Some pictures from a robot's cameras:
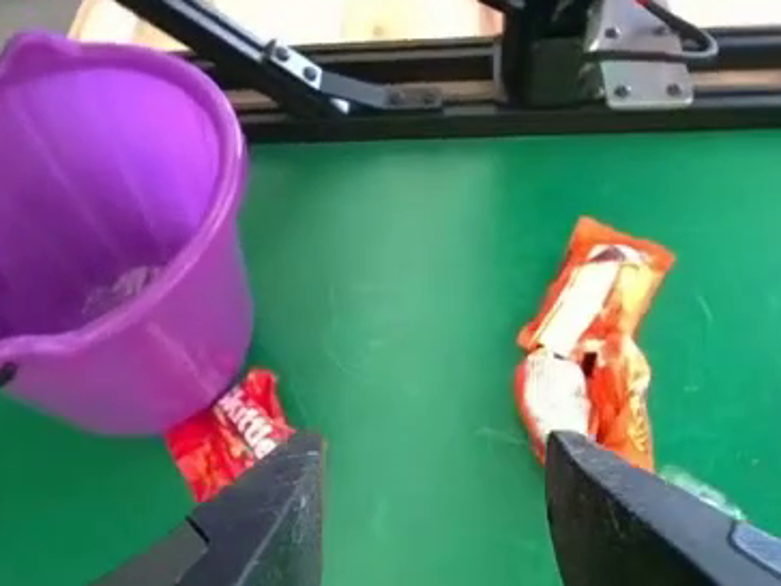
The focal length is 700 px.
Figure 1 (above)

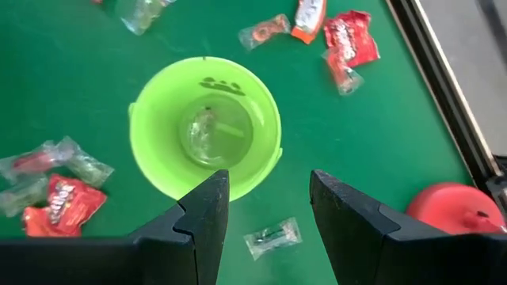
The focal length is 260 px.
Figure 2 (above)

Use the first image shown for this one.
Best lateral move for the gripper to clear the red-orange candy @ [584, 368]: left.
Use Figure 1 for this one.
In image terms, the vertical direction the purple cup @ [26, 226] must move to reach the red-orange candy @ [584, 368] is down.
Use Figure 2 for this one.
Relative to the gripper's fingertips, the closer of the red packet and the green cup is the green cup.
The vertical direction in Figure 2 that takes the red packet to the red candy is down.
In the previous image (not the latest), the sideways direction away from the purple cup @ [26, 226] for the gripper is right.
